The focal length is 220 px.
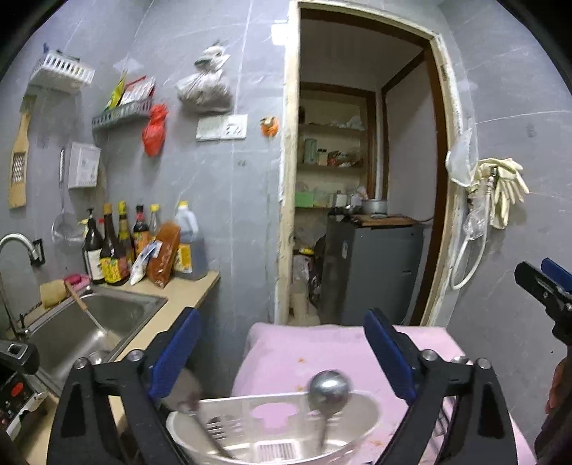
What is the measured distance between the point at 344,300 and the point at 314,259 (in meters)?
0.69

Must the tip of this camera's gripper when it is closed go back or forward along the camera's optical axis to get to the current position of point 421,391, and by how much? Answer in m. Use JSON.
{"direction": "back", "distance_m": 0.080}

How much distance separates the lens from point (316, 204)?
194.6cm

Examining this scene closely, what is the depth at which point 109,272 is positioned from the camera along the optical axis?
0.54m

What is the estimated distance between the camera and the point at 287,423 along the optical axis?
189 millimetres

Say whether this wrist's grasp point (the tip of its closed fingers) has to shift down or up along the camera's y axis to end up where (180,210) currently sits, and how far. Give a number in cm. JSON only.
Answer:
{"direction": "up", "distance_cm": 15.9}

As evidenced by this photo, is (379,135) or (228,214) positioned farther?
(379,135)

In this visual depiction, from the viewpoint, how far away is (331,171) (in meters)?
1.97

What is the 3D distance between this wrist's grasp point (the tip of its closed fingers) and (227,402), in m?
0.13

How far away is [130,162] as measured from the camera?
0.66 metres

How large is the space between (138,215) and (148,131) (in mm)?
298

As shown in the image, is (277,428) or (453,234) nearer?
(277,428)

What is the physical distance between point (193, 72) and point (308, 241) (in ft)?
5.59

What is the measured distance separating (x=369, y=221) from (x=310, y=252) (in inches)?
31.97

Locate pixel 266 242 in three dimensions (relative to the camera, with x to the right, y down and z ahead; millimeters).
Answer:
(-56, -22, 745)

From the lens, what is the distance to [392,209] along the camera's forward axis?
1618 millimetres

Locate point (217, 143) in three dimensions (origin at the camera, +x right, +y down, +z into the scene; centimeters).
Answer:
(-21.6, -35.1, 65.0)

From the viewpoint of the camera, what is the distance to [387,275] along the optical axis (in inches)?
45.90

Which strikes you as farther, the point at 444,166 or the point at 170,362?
the point at 444,166

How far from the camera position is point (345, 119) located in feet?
5.93

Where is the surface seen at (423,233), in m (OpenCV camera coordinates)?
(0.843, -0.097, 1.125)

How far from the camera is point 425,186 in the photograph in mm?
1115

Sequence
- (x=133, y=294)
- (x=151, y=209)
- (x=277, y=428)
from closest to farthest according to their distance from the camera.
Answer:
(x=277, y=428) < (x=133, y=294) < (x=151, y=209)

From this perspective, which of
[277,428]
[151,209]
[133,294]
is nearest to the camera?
[277,428]

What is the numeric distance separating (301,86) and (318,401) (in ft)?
7.22

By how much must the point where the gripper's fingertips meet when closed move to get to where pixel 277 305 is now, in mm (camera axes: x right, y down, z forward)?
(-18, 176, 681)

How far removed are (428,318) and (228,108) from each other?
3.965ft
